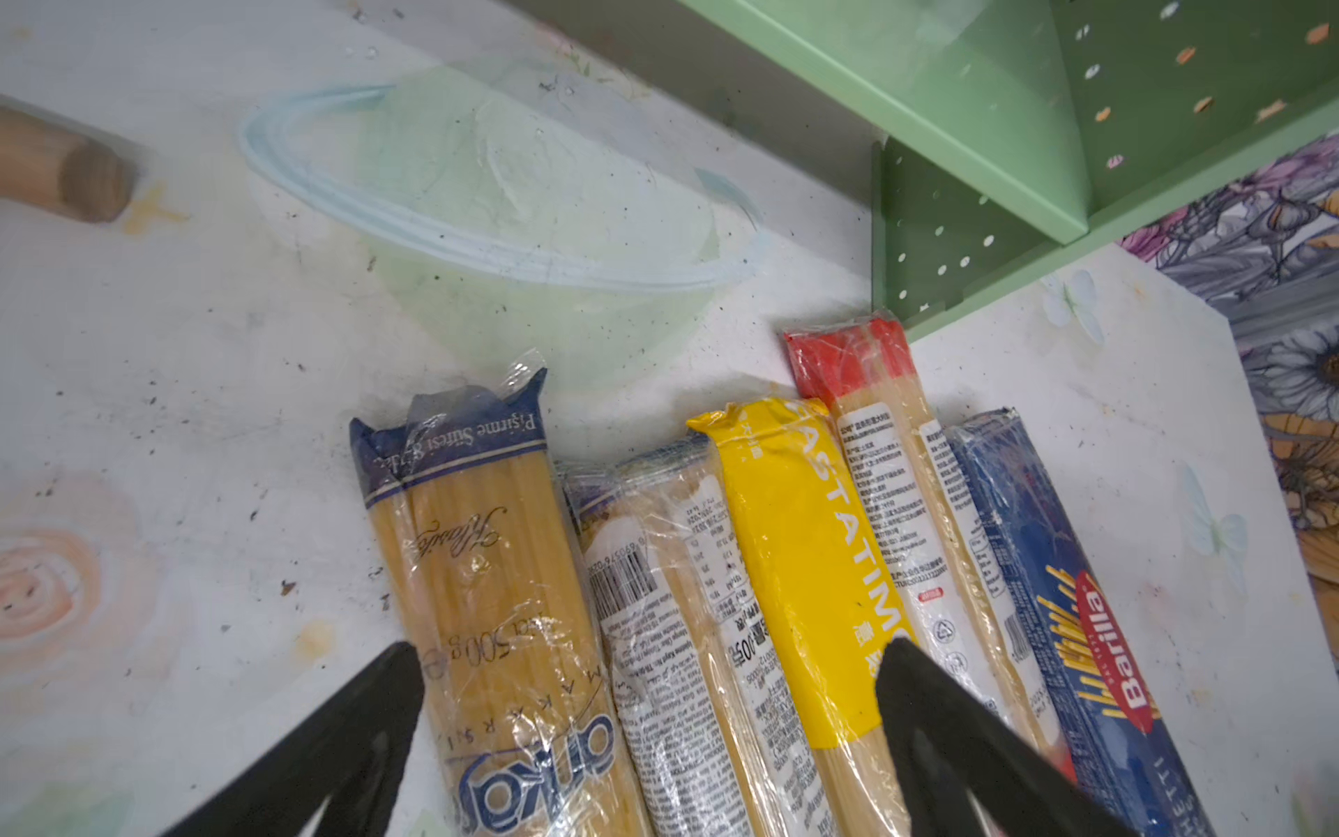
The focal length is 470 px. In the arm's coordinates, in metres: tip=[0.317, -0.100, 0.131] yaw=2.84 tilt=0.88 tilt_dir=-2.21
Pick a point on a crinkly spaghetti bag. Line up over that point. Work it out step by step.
Crinkly spaghetti bag: pixel (1127, 762)
Going straight down, the gripper lands at: (557, 636)
Error right in the image ≈ 0.313 m
Error up in the image ≈ -0.068 m
Image right, in the arm's axes = (cos(yaw), sin(yaw)) = (cos(2.84), sin(2.84)) = (-0.955, 0.297)
Image up, in the arm's axes = (-sin(yaw), cos(yaw)) = (-0.297, -0.955)
Move = error right × image right + error up × image up = 0.313 × (-0.955, 0.297) + (-0.068) × (-0.297, -0.955) = (-0.279, 0.158) m
Goal = tip + move = (0.317, -0.100) + (-0.279, 0.158) = (0.038, 0.058) m
Length of the move = √((-0.279)² + 0.158²) = 0.321 m
Lined up to begin with (within 0.02 m)? 0.321 ≥ 0.02, so no
